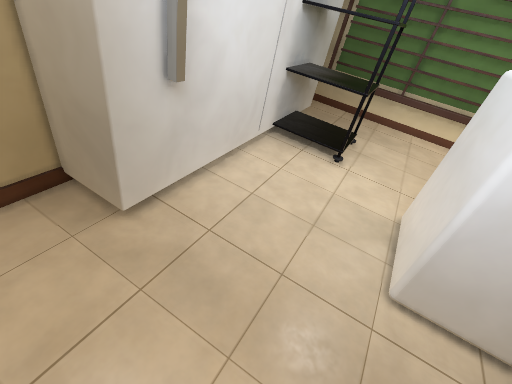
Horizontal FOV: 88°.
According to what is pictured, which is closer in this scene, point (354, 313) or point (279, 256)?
point (354, 313)

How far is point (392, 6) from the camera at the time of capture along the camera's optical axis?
248.0 centimetres

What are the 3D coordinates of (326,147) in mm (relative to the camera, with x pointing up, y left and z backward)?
(369, -584, -2189)

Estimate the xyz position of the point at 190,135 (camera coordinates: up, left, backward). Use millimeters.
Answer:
(275, 319, -1286)

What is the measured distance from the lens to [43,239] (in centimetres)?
100.7

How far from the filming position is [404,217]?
1.480m

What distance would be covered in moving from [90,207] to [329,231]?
3.742ft

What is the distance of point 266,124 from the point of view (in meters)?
2.031

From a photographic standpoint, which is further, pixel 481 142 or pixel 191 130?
pixel 191 130

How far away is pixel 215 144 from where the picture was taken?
4.993ft

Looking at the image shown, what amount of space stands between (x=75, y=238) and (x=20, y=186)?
1.172 ft

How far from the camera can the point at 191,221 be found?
1.230 m

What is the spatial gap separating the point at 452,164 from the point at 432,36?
1970mm

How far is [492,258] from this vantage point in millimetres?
818

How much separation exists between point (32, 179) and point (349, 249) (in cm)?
146.6

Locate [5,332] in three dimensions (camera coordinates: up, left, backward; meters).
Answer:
(-0.399, 0.711, -0.749)

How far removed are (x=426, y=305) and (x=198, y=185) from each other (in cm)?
116.4

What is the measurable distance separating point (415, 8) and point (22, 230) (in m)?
3.285

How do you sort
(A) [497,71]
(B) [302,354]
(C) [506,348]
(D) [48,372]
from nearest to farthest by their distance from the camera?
(D) [48,372] < (B) [302,354] < (C) [506,348] < (A) [497,71]

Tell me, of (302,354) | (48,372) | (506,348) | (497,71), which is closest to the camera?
(48,372)

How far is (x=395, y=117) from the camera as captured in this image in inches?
113.38

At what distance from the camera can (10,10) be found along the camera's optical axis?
0.866 metres

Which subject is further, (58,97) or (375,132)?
(375,132)
